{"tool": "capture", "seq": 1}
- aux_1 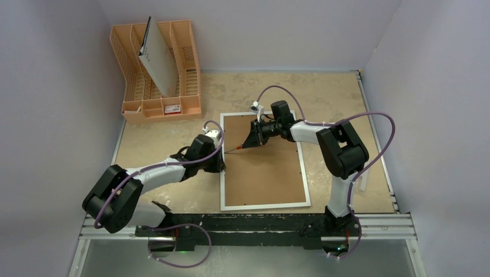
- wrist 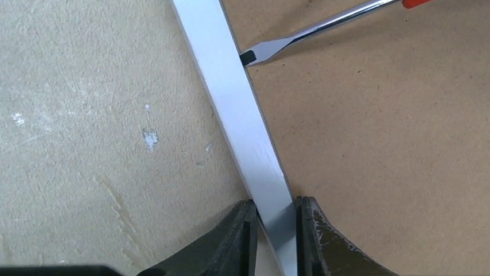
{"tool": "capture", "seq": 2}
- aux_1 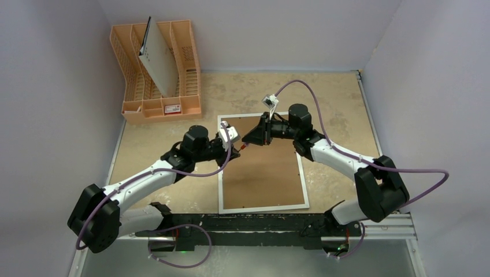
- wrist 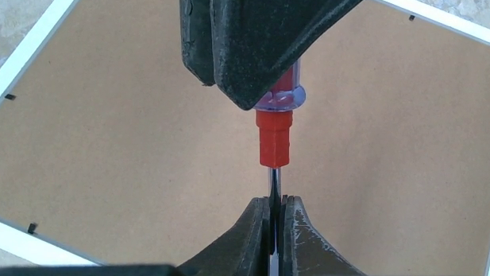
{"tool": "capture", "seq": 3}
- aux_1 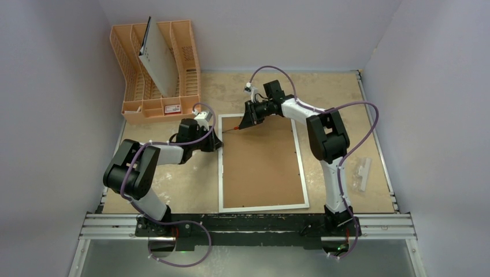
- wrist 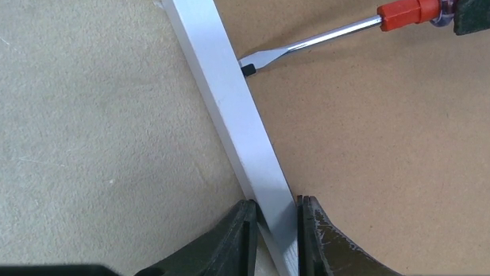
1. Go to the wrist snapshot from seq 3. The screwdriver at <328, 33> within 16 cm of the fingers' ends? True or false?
true
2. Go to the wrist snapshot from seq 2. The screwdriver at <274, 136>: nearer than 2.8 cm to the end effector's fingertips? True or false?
false
